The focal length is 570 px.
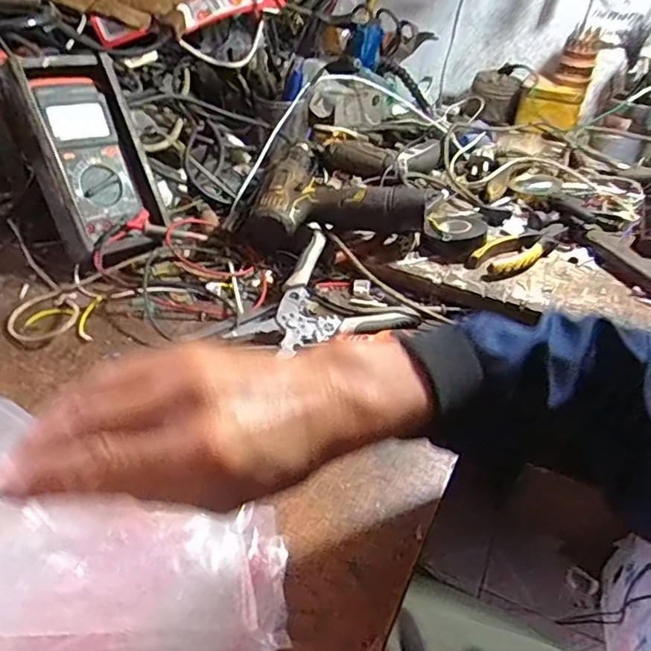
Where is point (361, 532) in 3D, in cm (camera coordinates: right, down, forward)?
(2.6, 14.8, 40.7)

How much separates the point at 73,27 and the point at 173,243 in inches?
14.62

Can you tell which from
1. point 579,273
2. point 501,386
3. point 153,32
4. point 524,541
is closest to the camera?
point 501,386

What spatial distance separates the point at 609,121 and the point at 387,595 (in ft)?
2.73

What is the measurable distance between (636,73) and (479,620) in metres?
0.81

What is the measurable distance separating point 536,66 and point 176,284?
2.668ft

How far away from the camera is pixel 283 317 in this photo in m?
0.55

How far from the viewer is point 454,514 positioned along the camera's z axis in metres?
1.32

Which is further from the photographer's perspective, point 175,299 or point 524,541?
point 524,541

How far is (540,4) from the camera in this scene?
97.5 centimetres

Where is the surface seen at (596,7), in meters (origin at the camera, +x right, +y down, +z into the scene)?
(0.435, -0.510, 0.912)

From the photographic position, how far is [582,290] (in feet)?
2.06

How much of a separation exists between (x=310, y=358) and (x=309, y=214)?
14.68 inches

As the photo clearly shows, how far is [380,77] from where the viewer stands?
3.282ft

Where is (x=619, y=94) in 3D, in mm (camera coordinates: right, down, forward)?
(460, -361, 891)

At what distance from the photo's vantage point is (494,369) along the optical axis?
315 millimetres

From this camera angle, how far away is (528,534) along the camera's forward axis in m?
1.29

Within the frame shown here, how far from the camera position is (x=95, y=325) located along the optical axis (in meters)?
0.55

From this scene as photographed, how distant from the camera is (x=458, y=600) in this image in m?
0.66

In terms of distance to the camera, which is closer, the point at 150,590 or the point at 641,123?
the point at 150,590

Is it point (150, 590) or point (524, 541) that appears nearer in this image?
point (150, 590)

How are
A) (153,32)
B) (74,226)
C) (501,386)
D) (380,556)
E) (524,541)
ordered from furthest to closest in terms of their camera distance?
(524,541), (153,32), (74,226), (380,556), (501,386)

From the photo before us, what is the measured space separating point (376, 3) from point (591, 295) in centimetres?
79.4
